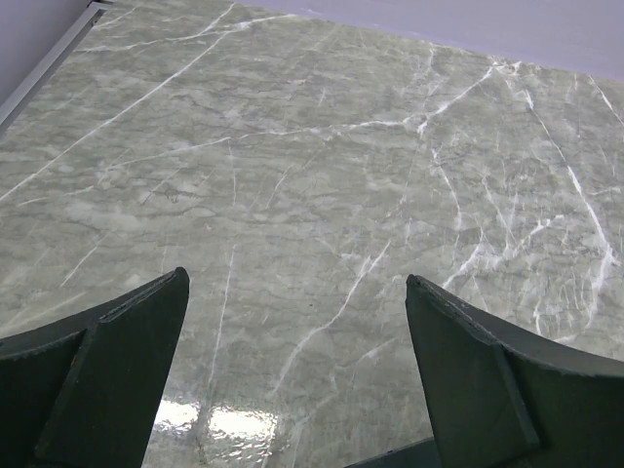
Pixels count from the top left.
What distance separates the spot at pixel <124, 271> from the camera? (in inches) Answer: 9.2 in
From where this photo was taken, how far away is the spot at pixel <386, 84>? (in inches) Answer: 14.8 in
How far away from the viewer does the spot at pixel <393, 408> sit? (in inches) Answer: 8.3 in
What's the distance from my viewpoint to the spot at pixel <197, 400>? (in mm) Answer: 200 mm
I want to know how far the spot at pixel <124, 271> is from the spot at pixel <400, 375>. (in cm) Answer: 17.7 cm
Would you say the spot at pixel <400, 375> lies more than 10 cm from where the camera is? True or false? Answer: True
